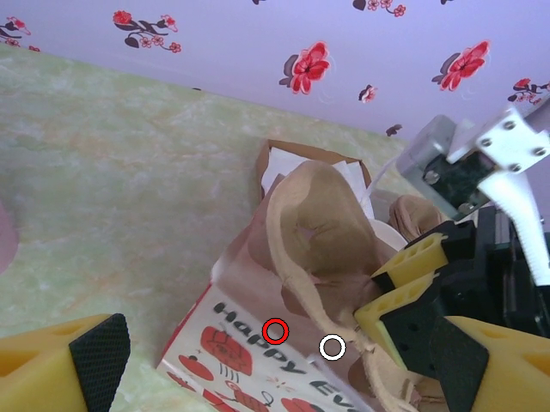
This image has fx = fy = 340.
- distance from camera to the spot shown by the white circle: 22.2 centimetres
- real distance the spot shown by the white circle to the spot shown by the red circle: 3.9 centimetres
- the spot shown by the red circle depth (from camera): 23.1 centimetres
